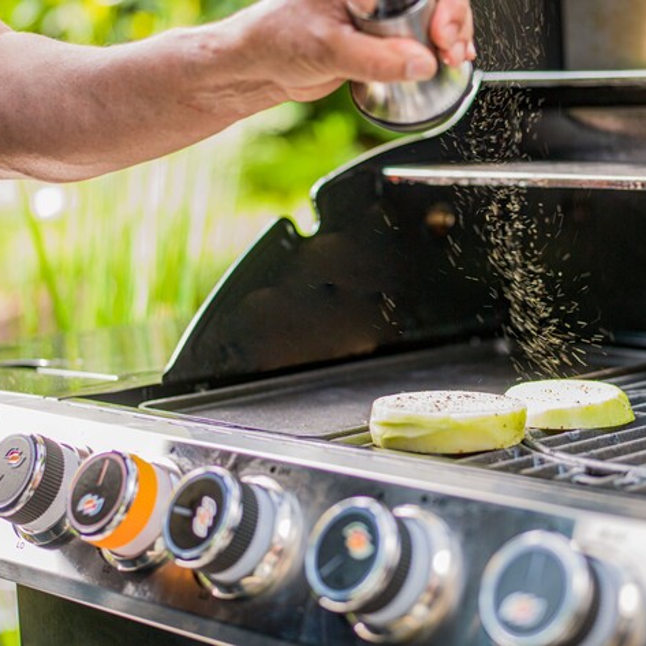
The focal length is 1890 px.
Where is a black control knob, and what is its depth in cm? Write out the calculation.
Pixel: (384, 568)
Edge pixels: (313, 531), (455, 604)
Span in the image = √((455 - 313)² + (604 - 531)²) = 160 px
Real span ≈ 7.3 cm
Depth = focal length × real span / span in the image = 1890 × 7.3 / 160 = 86.2 cm
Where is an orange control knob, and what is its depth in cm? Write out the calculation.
Pixel: (122, 507)
Edge pixels: (101, 454), (142, 567)
Span in the image = √((142 - 101)² + (567 - 454)²) = 120 px
Real span ≈ 6.2 cm
Depth = focal length × real span / span in the image = 1890 × 6.2 / 120 = 97.7 cm
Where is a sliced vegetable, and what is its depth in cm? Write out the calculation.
Pixel: (447, 421)
Edge pixels: (369, 422), (525, 421)
Span in the image = √((525 - 369)² + (422 - 421)²) = 156 px
Real span ≈ 8.6 cm
Depth = focal length × real span / span in the image = 1890 × 8.6 / 156 = 104.2 cm
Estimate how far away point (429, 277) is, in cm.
132.8
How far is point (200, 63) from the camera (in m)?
1.010
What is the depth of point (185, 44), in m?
1.022
